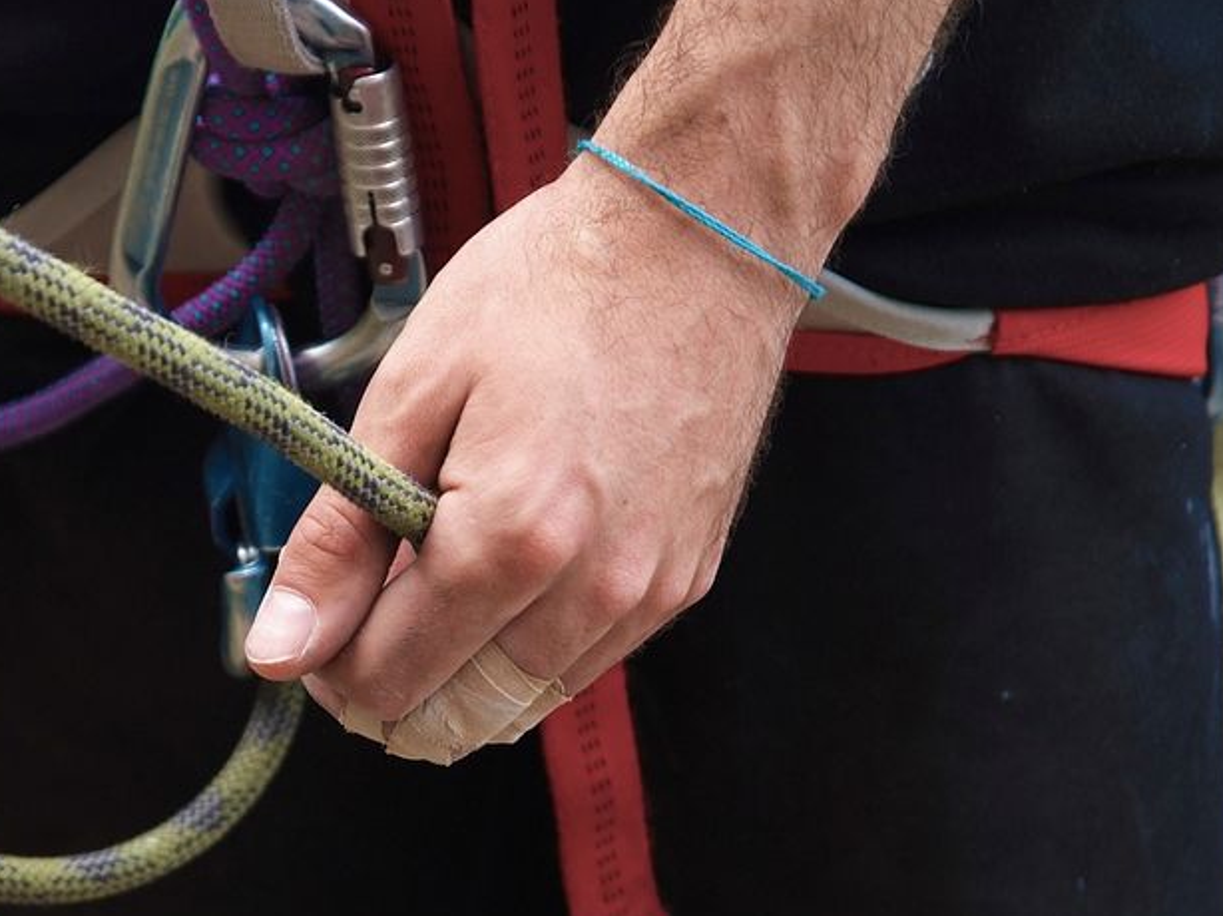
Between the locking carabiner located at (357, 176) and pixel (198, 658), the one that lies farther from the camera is pixel (198, 658).
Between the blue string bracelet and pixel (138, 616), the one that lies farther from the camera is pixel (138, 616).
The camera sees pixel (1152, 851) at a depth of 34 inches.
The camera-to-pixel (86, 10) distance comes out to 33 inches.
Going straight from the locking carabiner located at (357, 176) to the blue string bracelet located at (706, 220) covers 4 inches.
